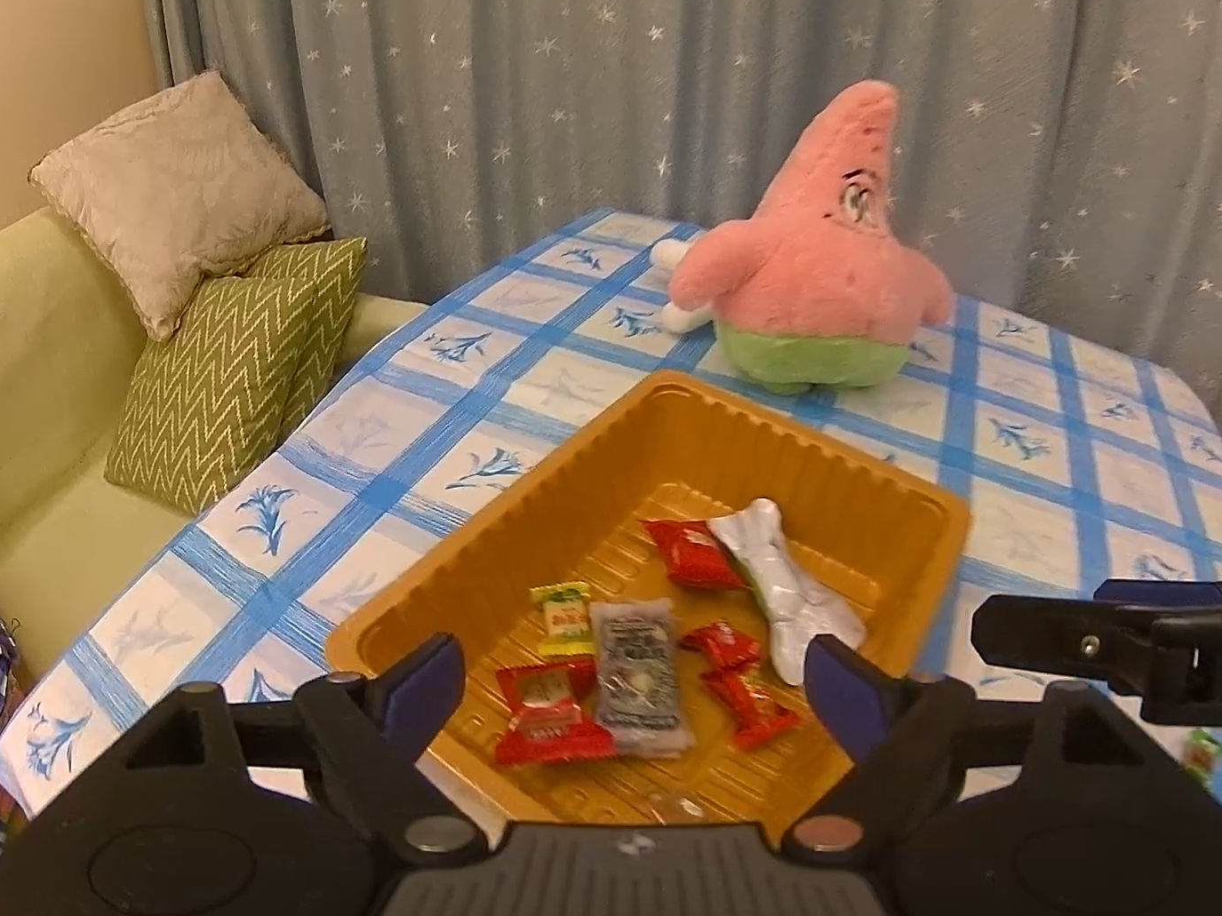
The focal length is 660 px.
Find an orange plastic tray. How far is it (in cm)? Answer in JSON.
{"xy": [510, 525], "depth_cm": 32.8}
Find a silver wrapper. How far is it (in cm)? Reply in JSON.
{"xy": [782, 587], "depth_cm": 34.4}
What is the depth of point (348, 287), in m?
0.934
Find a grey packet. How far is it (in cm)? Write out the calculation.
Position in the image: (640, 676)
Endpoints: (597, 686), (676, 673)
Apparent size = sqrt((676 - 597)^2 + (686 - 673)^2) = 80 px
Actual size ≈ 3.8 cm
Depth = focal length * actual size / apparent size = 660 * 3.8 / 80 = 31.4 cm
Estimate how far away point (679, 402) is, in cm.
41.0
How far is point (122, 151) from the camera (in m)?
0.743
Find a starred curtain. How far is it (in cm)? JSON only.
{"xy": [652, 53], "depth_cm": 68.0}
